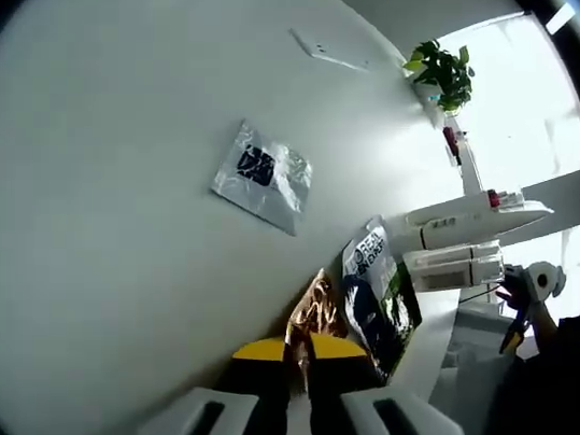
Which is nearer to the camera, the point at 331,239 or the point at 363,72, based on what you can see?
the point at 331,239

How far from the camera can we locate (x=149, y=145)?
3.90 inches

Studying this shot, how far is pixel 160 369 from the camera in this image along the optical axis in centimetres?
7.5

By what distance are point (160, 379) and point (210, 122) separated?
0.474 feet

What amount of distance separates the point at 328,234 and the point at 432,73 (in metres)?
0.956

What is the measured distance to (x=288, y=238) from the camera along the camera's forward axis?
0.142 metres

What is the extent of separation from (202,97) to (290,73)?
107 millimetres

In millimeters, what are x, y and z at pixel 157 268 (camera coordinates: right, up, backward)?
(-61, -23, -90)

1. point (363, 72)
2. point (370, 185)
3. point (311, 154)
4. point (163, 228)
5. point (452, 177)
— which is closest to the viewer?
point (163, 228)

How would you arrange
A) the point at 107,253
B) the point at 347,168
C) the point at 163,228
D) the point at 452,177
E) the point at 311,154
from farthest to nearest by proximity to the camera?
the point at 452,177
the point at 347,168
the point at 311,154
the point at 163,228
the point at 107,253

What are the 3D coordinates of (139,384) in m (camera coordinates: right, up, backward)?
(-0.071, -0.075, -0.065)

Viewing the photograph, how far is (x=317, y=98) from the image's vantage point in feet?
0.687

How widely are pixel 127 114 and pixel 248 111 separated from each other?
8.3 cm

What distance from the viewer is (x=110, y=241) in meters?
0.078

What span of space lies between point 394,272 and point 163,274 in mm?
206

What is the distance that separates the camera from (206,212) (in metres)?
0.112

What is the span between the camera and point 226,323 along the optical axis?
0.338 feet

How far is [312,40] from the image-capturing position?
0.832 feet

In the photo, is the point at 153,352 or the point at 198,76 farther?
the point at 198,76

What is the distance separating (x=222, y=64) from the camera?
0.142 m

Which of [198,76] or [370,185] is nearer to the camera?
[198,76]

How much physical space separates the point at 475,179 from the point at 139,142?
270.7 centimetres

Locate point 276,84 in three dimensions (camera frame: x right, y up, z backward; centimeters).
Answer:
(-1.3, 11.6, -17.4)
